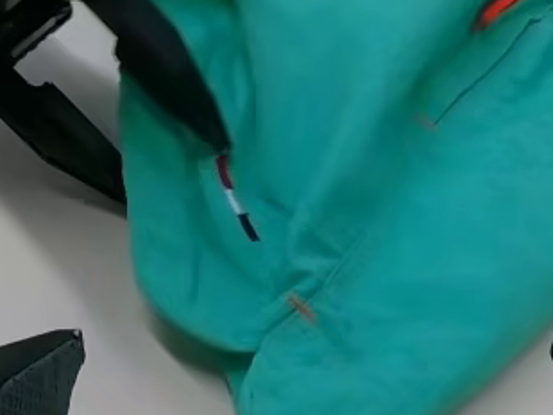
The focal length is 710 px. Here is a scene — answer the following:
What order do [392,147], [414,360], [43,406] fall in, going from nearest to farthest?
[43,406] < [414,360] < [392,147]

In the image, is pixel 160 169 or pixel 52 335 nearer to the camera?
pixel 52 335

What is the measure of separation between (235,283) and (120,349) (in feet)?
0.122

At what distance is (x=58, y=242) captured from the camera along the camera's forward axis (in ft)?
0.713

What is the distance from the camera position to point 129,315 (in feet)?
0.659

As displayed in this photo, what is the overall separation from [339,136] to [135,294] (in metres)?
0.079

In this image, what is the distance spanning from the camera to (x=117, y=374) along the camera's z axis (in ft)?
0.610

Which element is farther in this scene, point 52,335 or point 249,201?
point 249,201

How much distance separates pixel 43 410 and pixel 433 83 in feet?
0.704

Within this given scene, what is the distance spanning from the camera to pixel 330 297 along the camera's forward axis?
19.6cm

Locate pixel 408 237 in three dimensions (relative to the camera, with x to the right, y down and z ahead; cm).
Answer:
(3.9, 0.9, 21.2)

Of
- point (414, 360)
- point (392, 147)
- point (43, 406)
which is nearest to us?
point (43, 406)

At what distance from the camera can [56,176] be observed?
237 mm

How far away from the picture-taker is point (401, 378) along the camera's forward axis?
0.177 metres

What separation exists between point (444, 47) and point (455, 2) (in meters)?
0.016

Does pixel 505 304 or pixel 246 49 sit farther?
pixel 246 49

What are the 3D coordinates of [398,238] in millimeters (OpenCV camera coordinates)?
(36, 10, 212)

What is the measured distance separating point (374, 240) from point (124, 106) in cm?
8.8

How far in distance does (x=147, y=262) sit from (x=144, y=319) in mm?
17

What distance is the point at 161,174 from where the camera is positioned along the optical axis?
21.6cm

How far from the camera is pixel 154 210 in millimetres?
208

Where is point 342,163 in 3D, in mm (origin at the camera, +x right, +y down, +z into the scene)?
(20, -13, 218)

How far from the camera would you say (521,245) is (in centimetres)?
20.7
